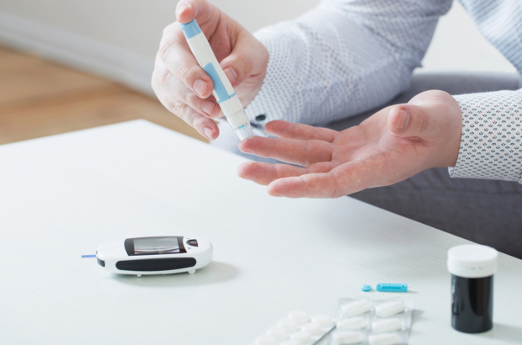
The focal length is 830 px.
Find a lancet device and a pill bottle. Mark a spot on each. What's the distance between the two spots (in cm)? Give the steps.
Lancet device: at (218, 80), depth ≈ 71.1 cm
Pill bottle: at (472, 287), depth ≈ 52.2 cm
Difference across the image ≈ 22.8 cm
Depth difference = 71.1 - 52.2 = 18.9 cm
Total distance = sqrt(difference across the image^2 + depth difference^2) = sqrt(22.8^2 + 18.9^2) = 29.6 cm
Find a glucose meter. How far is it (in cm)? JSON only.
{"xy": [155, 255], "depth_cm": 59.8}
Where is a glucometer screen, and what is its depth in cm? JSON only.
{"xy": [154, 246], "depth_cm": 61.1}
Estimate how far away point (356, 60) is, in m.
0.96
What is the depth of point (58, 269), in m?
0.61
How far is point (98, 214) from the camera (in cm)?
69.5
